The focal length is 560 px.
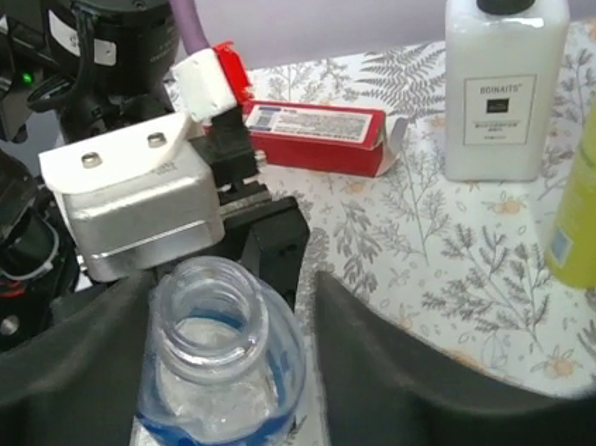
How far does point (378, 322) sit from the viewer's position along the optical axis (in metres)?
0.11

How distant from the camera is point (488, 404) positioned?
2.62 inches

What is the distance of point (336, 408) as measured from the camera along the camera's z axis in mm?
115

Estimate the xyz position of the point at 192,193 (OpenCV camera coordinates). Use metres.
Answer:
(-0.029, -0.008, 0.151)

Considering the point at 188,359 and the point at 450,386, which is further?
the point at 188,359

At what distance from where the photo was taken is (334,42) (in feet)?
2.24

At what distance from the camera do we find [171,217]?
150 millimetres

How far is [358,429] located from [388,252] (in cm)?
38.6

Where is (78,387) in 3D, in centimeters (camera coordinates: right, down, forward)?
(-3.2, 2.4, 7.9)

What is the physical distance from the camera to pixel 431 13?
0.65m

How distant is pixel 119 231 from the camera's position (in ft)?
0.47

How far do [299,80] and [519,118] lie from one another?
10.71 inches

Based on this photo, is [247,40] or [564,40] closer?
[564,40]

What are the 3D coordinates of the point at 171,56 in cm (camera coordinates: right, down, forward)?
(-5.2, -6.9, 22.3)

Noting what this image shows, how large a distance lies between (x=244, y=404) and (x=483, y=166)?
1.238 ft

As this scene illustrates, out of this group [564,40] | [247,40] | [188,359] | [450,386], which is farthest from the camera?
[247,40]

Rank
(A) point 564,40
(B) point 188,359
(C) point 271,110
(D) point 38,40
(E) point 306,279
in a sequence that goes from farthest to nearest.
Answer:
(C) point 271,110, (E) point 306,279, (A) point 564,40, (D) point 38,40, (B) point 188,359

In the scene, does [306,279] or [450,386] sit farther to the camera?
[306,279]

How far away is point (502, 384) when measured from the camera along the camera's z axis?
0.08m

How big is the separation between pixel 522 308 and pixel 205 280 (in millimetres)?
333

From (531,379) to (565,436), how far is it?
389 millimetres

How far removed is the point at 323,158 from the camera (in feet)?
1.73

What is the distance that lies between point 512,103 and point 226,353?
0.35 metres
